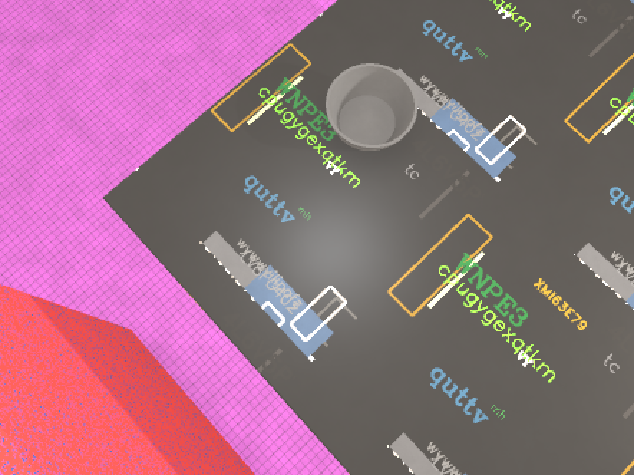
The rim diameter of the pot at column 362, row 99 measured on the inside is 11.0 centimetres.
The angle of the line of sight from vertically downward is 13 deg.
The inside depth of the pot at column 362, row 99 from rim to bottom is 5.3 centimetres.
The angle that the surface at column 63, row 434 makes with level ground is 90 deg.
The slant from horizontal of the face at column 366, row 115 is 0 deg.
